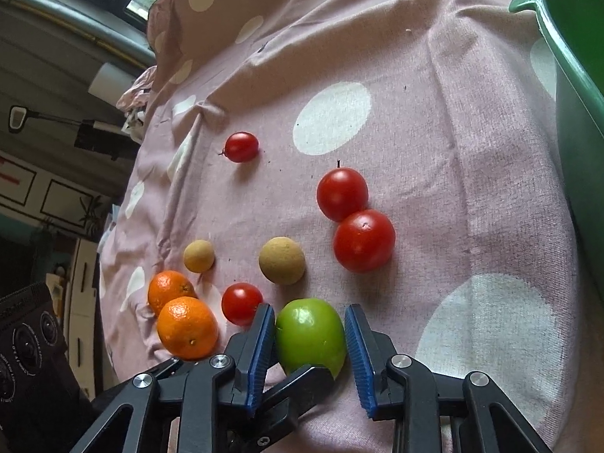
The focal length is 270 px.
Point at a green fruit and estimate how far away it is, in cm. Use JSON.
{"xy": [309, 329], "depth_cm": 10.8}
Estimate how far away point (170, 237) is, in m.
0.227
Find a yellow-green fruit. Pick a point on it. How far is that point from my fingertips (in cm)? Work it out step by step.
Where the fingertips would meet: pixel (311, 317), depth ≈ 12.9 cm
Yellow-green fruit: pixel (280, 260), depth ≈ 14.4 cm
Ahead = object depth - fingertip depth = 14.4 - 12.9 = 1.5 cm
Right of the fingertips ≈ -1.7 cm
Down from the fingertips ≈ -2.8 cm
Total distance = sqrt(ahead^2 + right^2 + down^2) = sqrt(1.5^2 + (-1.7)^2 + (-2.8)^2) = 3.6 cm
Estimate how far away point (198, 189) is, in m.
0.249
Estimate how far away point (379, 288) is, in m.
0.126
